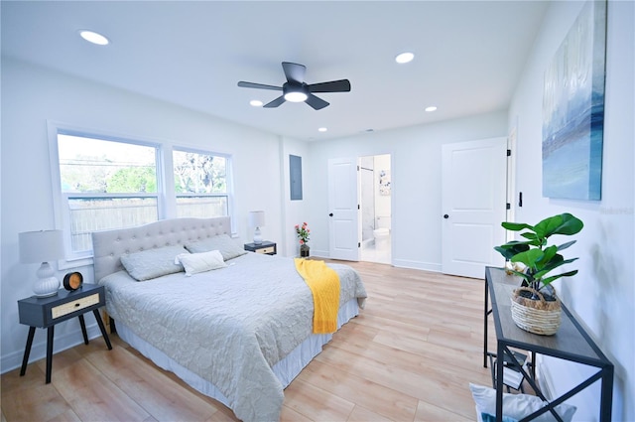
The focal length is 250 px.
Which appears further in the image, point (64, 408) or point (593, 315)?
point (64, 408)

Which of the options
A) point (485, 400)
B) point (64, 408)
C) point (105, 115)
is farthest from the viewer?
point (105, 115)

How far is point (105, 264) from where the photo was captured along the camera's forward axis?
99.5 inches

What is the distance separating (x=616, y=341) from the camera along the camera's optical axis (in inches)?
33.6

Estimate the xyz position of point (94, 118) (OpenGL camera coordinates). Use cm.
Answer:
(-231, 96, -258)

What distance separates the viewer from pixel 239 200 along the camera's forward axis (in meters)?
4.18

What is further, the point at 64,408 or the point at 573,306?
the point at 64,408

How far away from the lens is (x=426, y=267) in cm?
447

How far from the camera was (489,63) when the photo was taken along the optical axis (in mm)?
2355

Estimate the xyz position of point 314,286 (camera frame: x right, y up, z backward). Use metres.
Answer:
(-0.03, -0.67, -2.19)

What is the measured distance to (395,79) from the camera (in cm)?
264

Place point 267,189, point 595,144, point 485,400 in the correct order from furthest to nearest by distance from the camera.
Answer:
point 267,189 → point 485,400 → point 595,144

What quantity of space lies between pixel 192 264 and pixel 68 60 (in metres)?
2.12

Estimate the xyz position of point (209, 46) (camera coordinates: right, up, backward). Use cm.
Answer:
(-87, 133, -201)

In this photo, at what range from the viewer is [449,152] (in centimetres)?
407

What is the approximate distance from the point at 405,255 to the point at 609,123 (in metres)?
3.97

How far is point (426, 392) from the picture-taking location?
1.71 m

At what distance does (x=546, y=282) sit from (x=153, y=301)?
8.20 feet

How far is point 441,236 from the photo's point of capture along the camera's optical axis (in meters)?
4.32

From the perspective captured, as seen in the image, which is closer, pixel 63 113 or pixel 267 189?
pixel 63 113

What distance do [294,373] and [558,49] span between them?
8.89ft

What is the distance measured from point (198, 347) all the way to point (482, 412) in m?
1.66

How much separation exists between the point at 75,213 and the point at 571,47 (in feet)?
13.1
